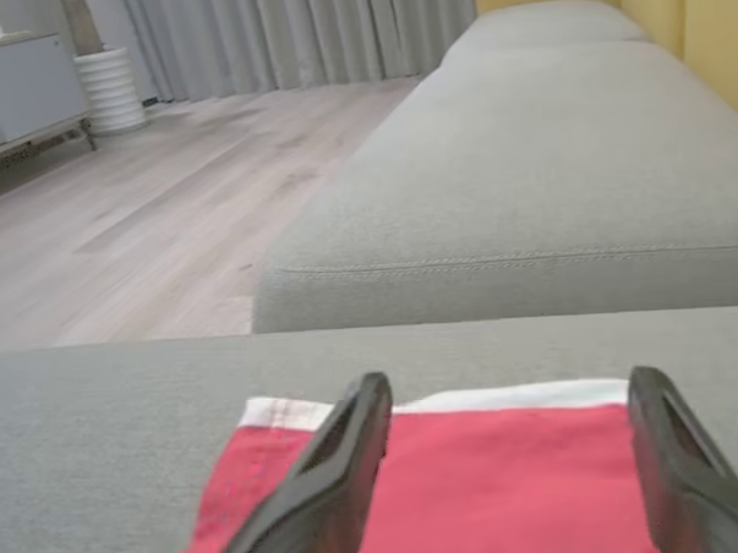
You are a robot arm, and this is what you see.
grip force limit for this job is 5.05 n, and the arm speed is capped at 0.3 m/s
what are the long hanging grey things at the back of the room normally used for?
curtains are used to block light and give privacy.
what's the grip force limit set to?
the grip force limit is 5.05 n.
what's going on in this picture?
a gripper's two dark fingers are over a piece of fabric on a grey cushioned surface, in a room with a pale wood-look floor and curtains.
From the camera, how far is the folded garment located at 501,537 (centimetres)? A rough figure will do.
about 15 centimetres
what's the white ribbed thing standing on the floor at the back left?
a plant pot
